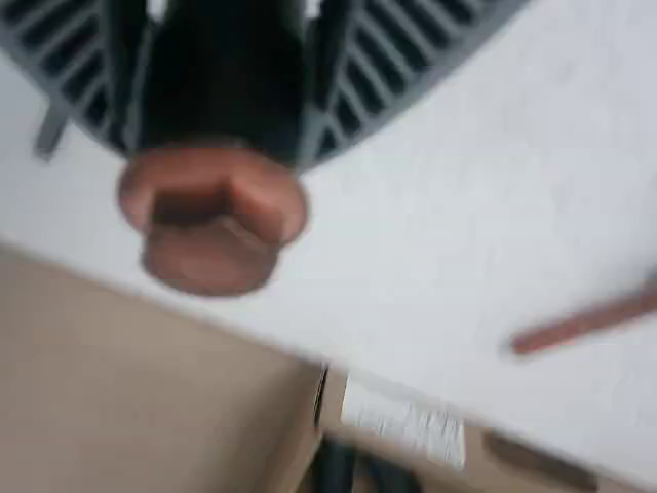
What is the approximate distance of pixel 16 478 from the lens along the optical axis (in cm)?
28.2

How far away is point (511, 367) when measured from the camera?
30.0 cm

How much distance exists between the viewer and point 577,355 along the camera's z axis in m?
0.302

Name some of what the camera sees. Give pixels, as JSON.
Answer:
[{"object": "held bolt", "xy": [213, 220]}, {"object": "loose bolt", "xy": [585, 324]}]

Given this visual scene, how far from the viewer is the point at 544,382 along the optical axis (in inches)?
11.61

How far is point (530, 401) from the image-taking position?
0.950ft
